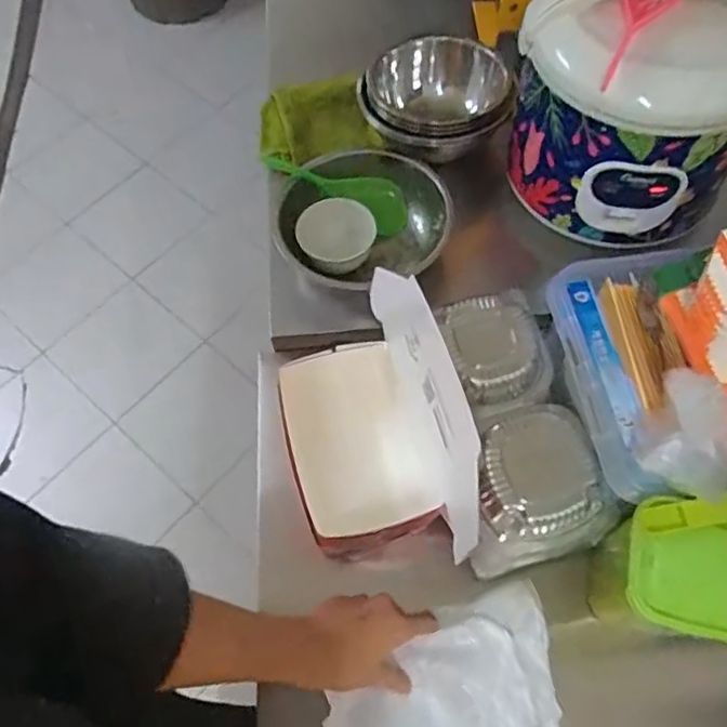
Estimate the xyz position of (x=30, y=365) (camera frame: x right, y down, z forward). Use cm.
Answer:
(-83.7, 0.4, 163.3)

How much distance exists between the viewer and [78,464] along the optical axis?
1555mm

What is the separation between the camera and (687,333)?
1.868 ft

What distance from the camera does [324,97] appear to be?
889 millimetres

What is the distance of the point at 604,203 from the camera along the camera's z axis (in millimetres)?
692

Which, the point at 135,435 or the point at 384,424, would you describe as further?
the point at 135,435

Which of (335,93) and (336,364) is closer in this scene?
(336,364)

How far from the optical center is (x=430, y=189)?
0.806 metres

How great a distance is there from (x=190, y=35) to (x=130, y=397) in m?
1.336

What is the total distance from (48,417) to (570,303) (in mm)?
1369

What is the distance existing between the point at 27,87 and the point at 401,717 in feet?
7.563

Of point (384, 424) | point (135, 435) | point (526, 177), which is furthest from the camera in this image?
point (135, 435)

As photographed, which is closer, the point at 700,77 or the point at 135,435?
the point at 700,77

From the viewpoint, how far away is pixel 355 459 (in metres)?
0.656

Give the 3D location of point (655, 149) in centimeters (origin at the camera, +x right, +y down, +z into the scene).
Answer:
(28.0, -20.5, 62.3)

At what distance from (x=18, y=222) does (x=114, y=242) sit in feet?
0.949

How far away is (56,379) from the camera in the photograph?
1636 mm

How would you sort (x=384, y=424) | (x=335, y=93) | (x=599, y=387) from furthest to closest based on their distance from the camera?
1. (x=335, y=93)
2. (x=384, y=424)
3. (x=599, y=387)

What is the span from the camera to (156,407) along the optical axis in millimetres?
1642

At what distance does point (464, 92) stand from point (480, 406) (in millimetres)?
463

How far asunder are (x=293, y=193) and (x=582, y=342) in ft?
1.285

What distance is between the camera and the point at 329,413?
66.5 cm

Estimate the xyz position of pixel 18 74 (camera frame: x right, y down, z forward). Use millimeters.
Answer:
(-1138, -956, 2145)
